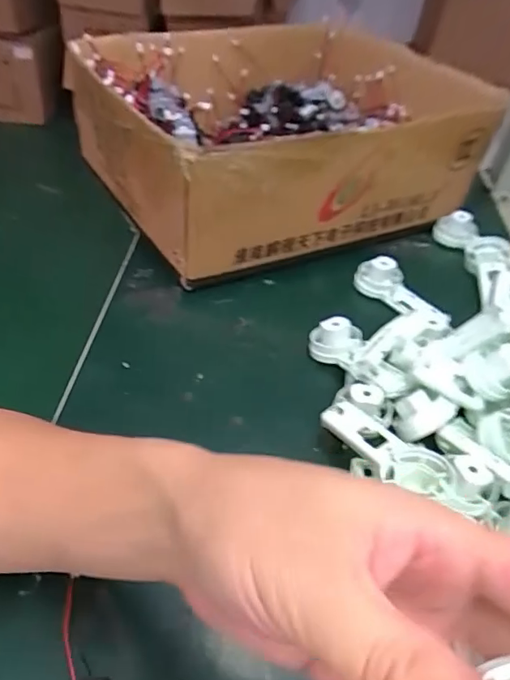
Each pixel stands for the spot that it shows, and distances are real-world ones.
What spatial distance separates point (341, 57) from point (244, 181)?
417 mm

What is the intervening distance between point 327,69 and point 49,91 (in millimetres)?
2257

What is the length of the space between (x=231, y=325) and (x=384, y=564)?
0.313m

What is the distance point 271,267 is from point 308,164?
0.097 m

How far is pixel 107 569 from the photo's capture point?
7.80 inches

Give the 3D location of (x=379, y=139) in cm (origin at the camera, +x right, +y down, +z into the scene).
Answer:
(10.4, -16.7, 47.7)

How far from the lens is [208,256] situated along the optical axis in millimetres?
455

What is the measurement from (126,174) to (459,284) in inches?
13.59

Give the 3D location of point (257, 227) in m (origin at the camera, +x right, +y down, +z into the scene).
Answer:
(0.001, -0.095, 0.462)

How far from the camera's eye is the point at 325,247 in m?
0.533

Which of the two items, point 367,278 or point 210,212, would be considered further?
point 367,278

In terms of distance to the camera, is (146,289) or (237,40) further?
(237,40)

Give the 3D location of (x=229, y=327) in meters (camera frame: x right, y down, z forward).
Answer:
(-0.022, -0.009, 0.436)

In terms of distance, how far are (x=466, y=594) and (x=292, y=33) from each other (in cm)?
71.4

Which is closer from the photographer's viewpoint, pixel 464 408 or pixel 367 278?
pixel 464 408

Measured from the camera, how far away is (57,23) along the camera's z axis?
7.745 ft

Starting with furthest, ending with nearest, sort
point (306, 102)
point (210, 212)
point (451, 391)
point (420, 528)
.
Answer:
point (306, 102) → point (210, 212) → point (451, 391) → point (420, 528)

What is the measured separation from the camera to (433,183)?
0.557 metres

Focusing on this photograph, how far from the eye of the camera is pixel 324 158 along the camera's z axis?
45.3 centimetres

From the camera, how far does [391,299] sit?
1.638 feet

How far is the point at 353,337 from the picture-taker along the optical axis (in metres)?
0.420

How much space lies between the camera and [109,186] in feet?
1.817

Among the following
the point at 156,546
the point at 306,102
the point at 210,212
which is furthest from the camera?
the point at 306,102
